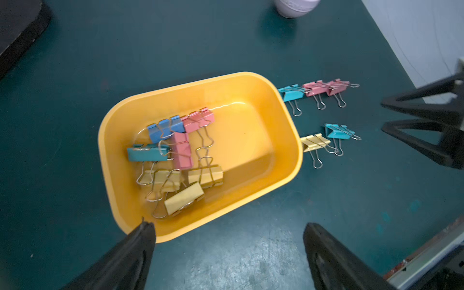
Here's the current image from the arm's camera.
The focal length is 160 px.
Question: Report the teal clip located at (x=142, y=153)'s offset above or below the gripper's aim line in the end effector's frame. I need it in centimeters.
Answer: The gripper should go 2.7 centimeters down.

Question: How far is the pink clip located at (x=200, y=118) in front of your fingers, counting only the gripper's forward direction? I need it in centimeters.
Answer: It's 18.2 centimeters.

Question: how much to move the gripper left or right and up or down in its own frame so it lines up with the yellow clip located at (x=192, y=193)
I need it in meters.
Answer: Go 0.050 meters left and 0.070 meters down.

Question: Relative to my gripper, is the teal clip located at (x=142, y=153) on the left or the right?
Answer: Left!

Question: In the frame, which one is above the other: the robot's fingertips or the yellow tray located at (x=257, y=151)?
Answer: In the frame, the yellow tray located at (x=257, y=151) is above the robot's fingertips.

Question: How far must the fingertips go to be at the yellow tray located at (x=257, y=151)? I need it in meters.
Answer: Distance is 0.192 meters.

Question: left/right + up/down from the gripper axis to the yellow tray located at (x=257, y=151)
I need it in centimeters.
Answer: You'd move 4.7 centimeters right and 5.4 centimeters down.

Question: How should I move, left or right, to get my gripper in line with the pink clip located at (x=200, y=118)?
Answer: For the pink clip located at (x=200, y=118), it's left.

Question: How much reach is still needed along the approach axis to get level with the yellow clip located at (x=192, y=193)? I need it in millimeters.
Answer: 102 millimeters from the fingertips.

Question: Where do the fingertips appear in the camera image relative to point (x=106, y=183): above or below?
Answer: The fingertips appear below point (x=106, y=183) in the camera image.

